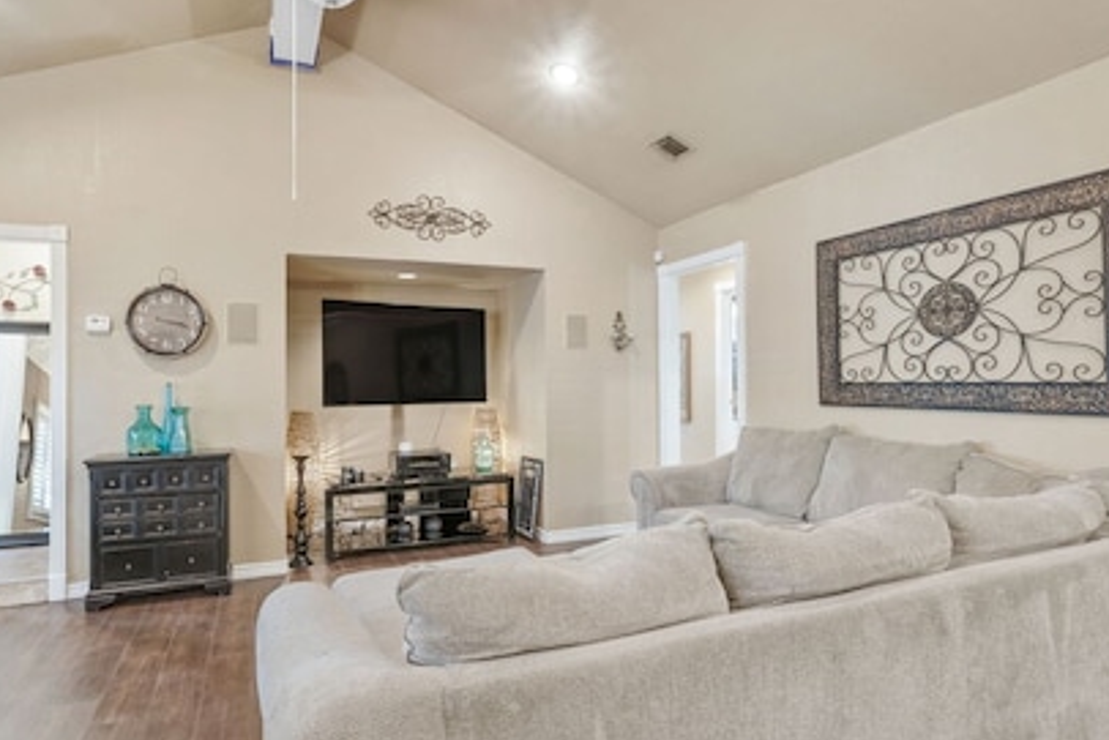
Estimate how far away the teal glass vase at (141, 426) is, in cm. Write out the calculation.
Edges: (143, 403), (143, 456)
Physical size ≈ 31.2 cm
Apparent size = 456 − 403 = 53 px
Focal length ≈ 650 px
Depth = focal length × physical size ÷ apparent size = 650 × 31.2 ÷ 53 = 382.6 cm
